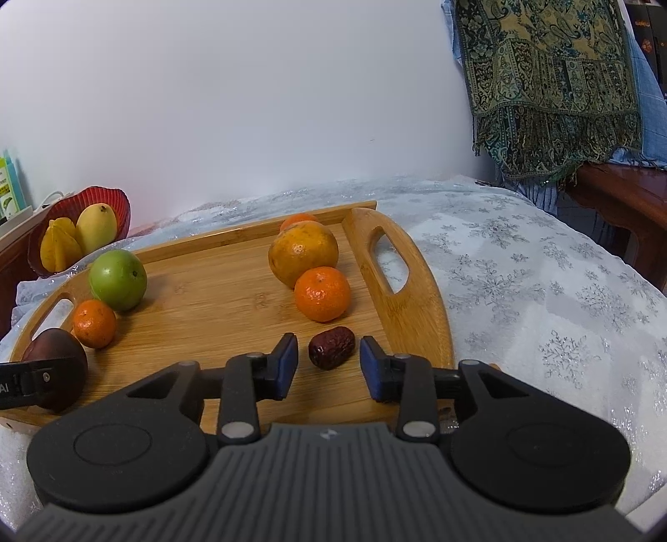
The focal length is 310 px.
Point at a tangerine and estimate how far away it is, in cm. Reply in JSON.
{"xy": [322, 294], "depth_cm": 19.2}
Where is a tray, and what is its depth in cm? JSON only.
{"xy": [234, 287], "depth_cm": 25.7}
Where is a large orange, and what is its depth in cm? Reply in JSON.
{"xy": [302, 252], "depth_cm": 21.4}
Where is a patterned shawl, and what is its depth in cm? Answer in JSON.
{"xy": [546, 84], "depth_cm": 43.9}
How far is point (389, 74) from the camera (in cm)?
53.1
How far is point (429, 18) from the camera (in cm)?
46.8
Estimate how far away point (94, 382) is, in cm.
17.1
